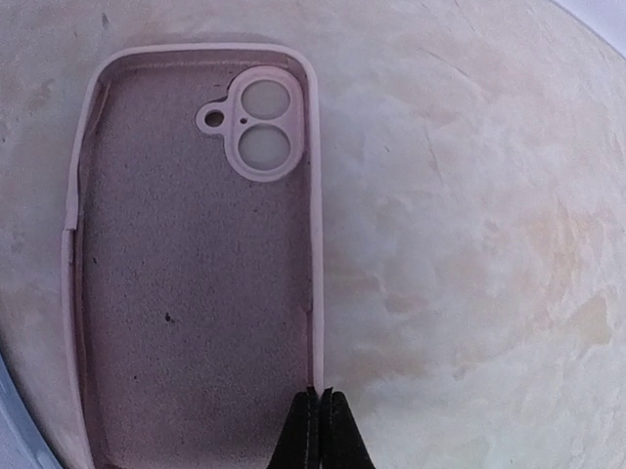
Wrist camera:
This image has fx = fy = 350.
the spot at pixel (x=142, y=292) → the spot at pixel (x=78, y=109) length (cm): 7
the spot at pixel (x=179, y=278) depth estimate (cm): 10
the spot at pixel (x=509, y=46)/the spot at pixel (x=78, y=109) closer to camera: spot at pixel (x=78, y=109)
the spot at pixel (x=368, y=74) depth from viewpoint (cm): 12
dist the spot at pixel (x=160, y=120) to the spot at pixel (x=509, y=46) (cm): 16
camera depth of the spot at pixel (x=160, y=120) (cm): 10
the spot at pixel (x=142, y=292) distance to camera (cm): 9
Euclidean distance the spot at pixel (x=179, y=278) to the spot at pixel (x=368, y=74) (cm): 10
